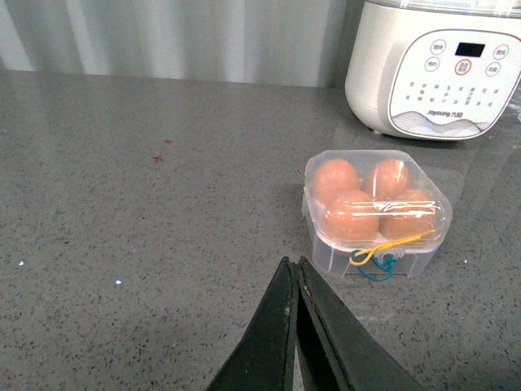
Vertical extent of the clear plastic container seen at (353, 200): 6.3cm
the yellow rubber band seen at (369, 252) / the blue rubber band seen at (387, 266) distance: 2.9cm
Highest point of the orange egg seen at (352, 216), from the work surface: 5.9cm
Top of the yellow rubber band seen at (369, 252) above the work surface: 4.5cm
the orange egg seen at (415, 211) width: 3.8cm
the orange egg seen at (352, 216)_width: 3.7cm
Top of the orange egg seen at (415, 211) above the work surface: 6.2cm
